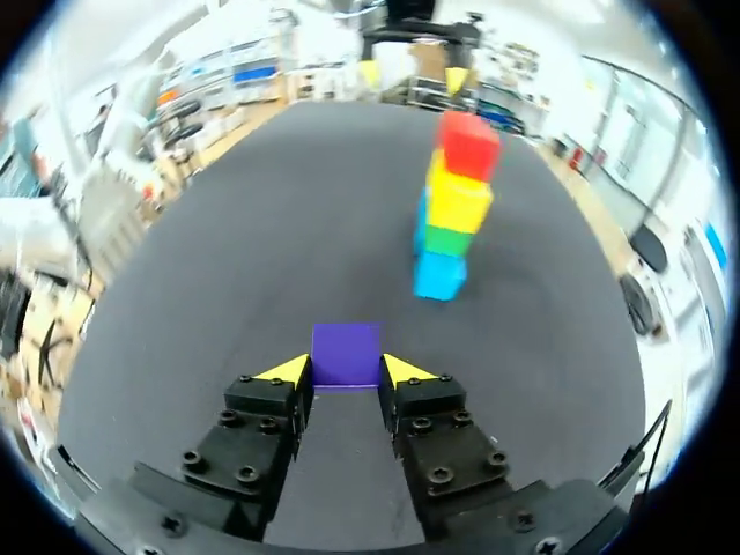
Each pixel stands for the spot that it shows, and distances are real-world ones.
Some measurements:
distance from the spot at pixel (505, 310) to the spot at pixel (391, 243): 121 millimeters
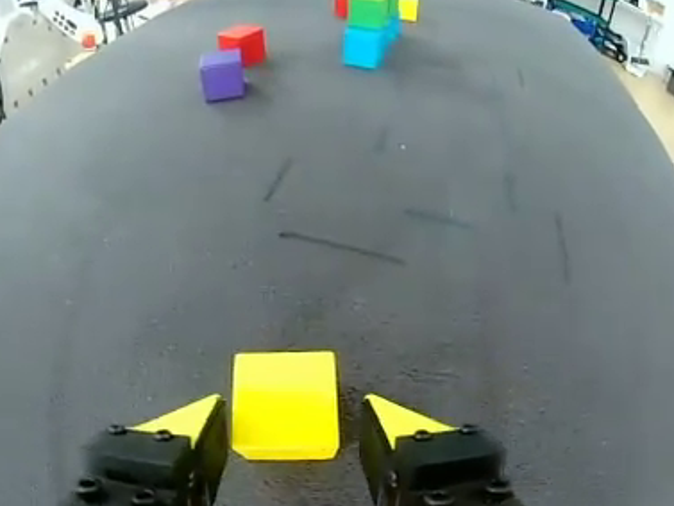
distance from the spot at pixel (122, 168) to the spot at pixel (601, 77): 542 millimeters
